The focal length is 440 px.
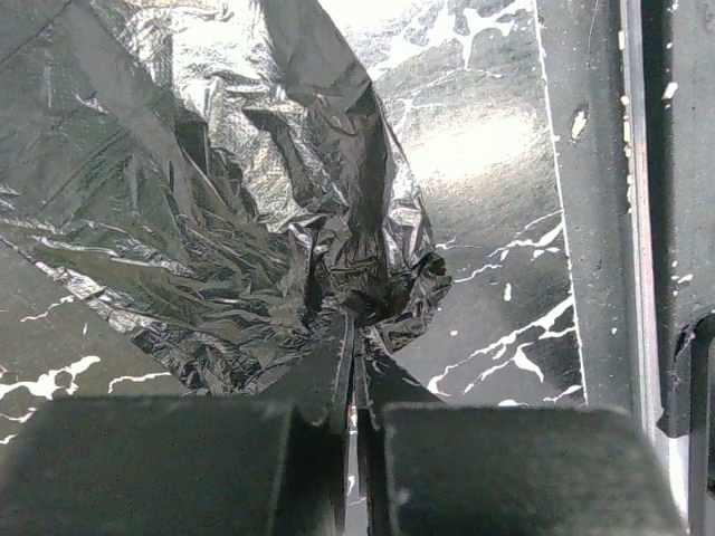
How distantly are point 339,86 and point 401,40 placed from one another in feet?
0.076

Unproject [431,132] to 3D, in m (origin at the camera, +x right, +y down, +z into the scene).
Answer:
(0.024, -0.045, 0.141)

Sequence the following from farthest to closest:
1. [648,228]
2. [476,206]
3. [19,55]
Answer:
[648,228] → [476,206] → [19,55]

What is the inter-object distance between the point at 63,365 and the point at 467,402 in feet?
0.515

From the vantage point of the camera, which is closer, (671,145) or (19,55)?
(19,55)

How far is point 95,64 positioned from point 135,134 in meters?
0.020

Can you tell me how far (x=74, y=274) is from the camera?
137 mm

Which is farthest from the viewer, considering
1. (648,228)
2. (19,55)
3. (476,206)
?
(648,228)

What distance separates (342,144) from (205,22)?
0.050 metres

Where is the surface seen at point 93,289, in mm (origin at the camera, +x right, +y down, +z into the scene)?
(-86, 6, 140)

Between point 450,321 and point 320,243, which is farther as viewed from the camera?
point 450,321

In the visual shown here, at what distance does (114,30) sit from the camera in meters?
0.115

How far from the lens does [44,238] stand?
5.18 inches

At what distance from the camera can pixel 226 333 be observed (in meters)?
0.153

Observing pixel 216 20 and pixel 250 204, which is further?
pixel 250 204

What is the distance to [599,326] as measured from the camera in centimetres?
18.9

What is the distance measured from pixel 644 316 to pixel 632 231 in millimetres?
43

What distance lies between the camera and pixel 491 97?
0.140 meters

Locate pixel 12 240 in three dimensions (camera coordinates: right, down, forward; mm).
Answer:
(-105, -10, 130)

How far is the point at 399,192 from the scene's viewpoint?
0.138m

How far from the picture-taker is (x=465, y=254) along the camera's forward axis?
0.527 ft

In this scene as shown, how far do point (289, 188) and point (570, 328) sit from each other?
131mm

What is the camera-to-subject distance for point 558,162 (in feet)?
0.511
